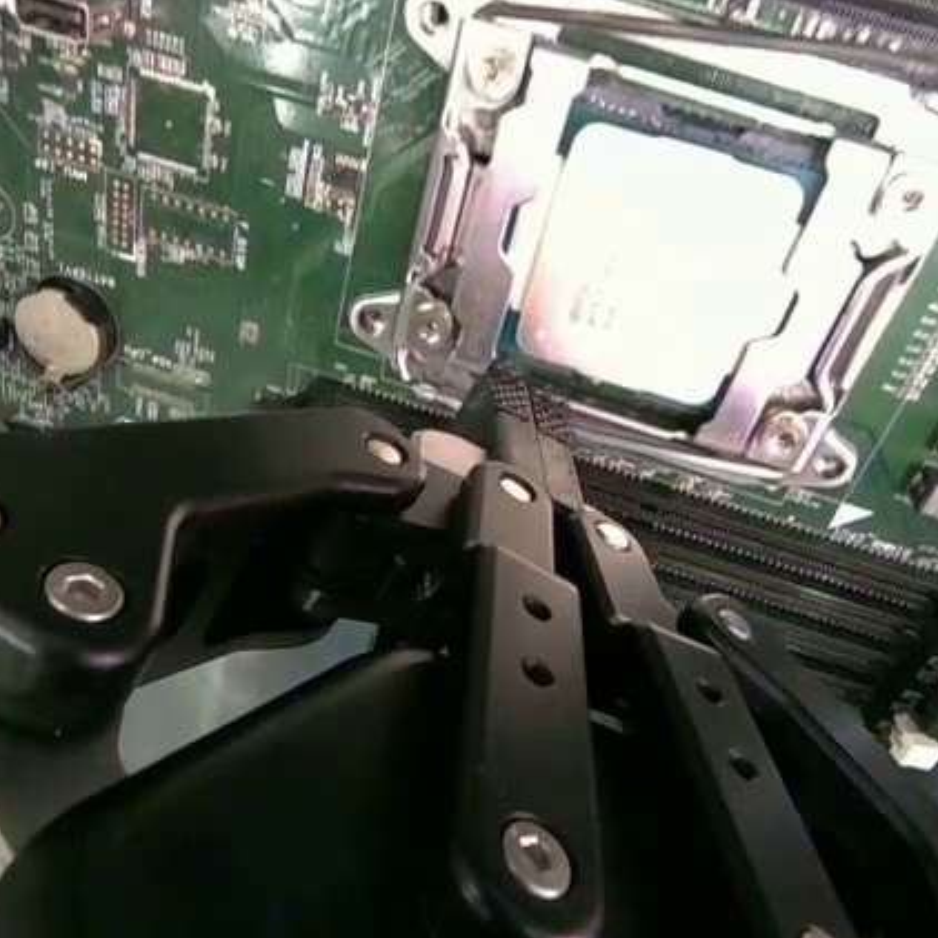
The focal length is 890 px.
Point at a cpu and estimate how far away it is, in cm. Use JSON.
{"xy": [679, 232], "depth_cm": 14.7}
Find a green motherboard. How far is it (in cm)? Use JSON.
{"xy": [181, 207], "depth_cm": 17.3}
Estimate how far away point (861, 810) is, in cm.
9.4
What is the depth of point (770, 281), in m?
0.15
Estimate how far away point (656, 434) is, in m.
0.17
